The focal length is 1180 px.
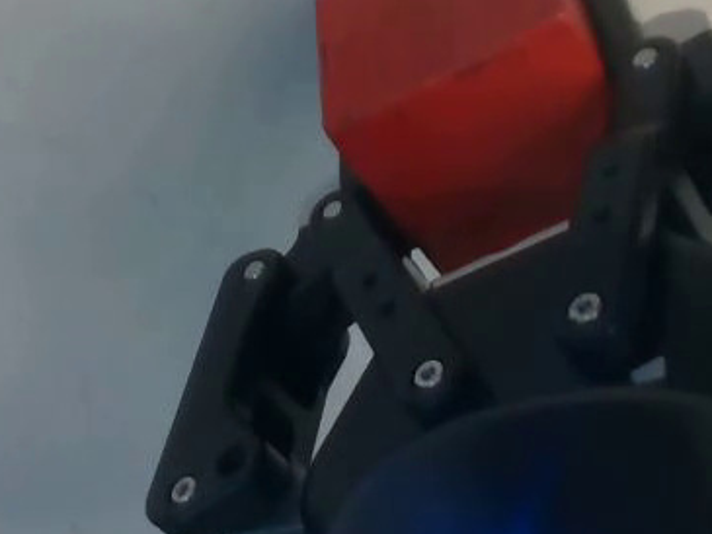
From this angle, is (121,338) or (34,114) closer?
(34,114)

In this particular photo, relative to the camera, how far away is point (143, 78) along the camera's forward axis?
31.4cm

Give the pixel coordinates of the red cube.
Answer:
(463, 114)

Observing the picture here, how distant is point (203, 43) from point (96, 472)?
184 millimetres

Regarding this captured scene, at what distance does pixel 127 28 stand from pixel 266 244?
0.082 m

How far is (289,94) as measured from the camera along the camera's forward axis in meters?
0.320

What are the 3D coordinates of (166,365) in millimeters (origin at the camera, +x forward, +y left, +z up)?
(389, 62, -32)

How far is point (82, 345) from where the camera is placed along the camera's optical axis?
38.1 centimetres

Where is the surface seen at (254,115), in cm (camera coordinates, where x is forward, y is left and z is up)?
(32.3, 2.8, 4.1)

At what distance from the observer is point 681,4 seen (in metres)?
0.307

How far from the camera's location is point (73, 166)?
1.090 feet

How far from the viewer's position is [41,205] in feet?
1.120

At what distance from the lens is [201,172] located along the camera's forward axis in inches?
13.23

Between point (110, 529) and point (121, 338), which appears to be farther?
point (110, 529)

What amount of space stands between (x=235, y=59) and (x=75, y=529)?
0.217 metres

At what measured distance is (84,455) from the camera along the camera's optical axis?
0.418 metres

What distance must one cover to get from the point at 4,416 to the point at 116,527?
0.071 meters

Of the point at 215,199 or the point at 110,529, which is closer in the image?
the point at 215,199
